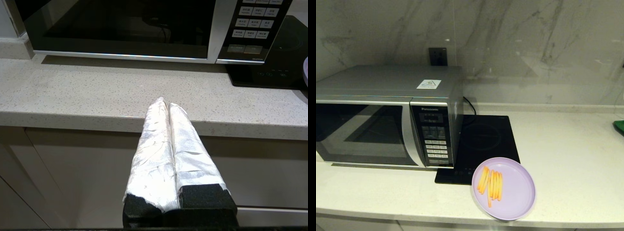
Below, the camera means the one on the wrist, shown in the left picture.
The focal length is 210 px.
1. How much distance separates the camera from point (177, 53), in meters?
~0.421 meters.
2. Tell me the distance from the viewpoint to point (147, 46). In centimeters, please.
~41.5 centimeters.
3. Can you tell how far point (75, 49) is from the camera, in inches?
~16.7 inches.
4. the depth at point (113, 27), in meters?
~0.394 meters.
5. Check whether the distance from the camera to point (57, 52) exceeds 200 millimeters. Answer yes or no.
Yes.
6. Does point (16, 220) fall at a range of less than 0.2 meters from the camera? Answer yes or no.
No.
